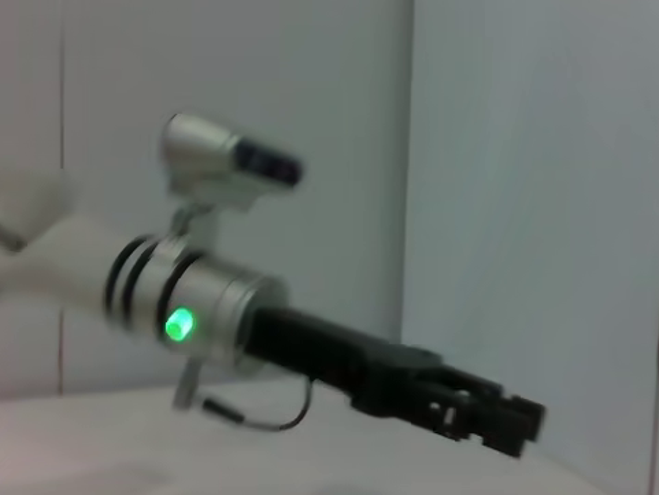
the spot at pixel (498,78) depth from viewpoint = 30 in
the spot at pixel (588,84) distance from viewpoint = 26 in
the spot at pixel (518,152) to the spot at pixel (277,76) dist = 10 in
